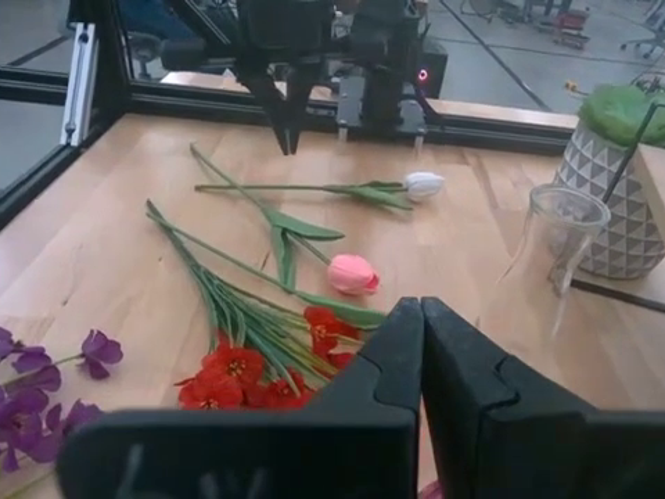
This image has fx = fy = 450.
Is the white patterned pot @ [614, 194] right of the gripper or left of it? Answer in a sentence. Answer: From the hand's current position, the white patterned pot @ [614, 194] is to the right.
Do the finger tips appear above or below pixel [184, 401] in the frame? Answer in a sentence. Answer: In the frame, the finger tips are above pixel [184, 401].
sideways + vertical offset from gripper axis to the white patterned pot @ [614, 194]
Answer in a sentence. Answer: The sideways and vertical offset from the gripper's axis to the white patterned pot @ [614, 194] is 0.201 meters right and 0.041 meters down.
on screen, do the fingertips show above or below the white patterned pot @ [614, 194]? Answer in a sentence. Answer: The fingertips appear below the white patterned pot @ [614, 194] in the image.
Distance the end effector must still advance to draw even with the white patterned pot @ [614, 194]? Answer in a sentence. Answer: To be level with the white patterned pot @ [614, 194], the gripper must still advance 0.293 meters.
